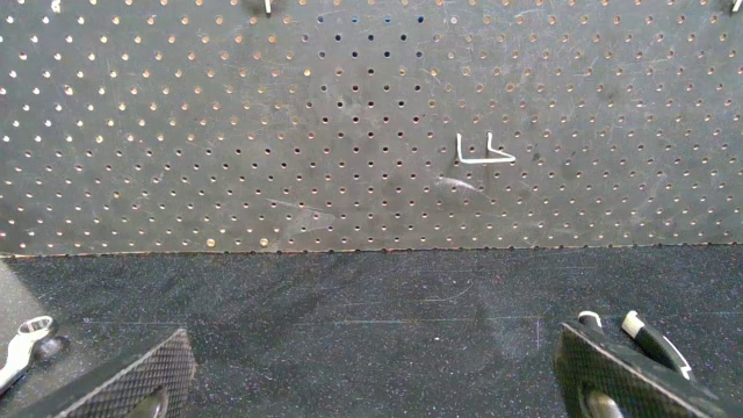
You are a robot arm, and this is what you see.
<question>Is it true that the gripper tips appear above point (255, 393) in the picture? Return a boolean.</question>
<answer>true</answer>
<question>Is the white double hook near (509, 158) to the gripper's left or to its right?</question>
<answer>right</answer>
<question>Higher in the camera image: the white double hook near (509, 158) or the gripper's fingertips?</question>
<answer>the white double hook near (509, 158)</answer>
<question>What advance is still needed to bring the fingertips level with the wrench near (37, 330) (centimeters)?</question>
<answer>12.1</answer>
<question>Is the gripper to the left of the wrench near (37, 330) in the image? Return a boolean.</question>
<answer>false</answer>
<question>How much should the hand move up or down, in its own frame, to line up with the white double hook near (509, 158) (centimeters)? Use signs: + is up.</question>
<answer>-3.5</answer>
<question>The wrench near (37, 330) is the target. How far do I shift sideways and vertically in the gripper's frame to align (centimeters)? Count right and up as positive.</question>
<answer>-25.1, -13.0</answer>
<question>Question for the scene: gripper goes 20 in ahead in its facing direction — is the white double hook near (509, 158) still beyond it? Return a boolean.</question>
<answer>false</answer>
